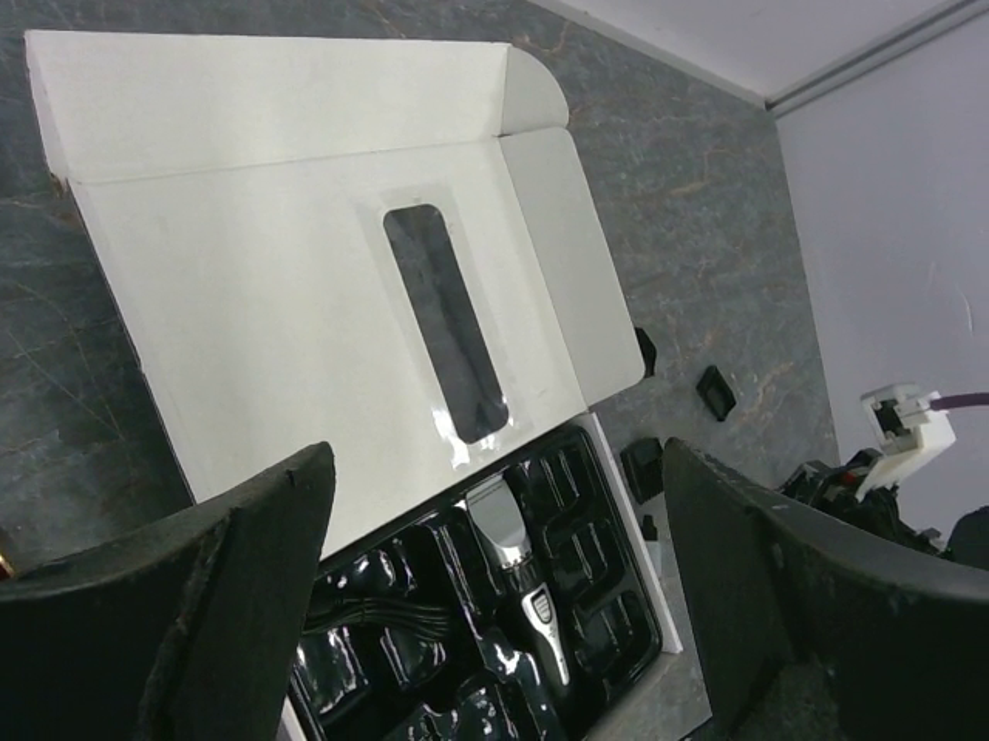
Which side of the box lid near [263, 184] would I tap, right or left as seen in the image, to move it closer to the silver-and-black clipper near [492, 508]?
left
Would taping a card over the left half of the image leave the box lid near [263, 184] mostly uncovered?
no
Which of the silver-and-black clipper near [492, 508] or the box lid near [263, 184] survives longer if the picture is cropped upward from its bottom?
the box lid
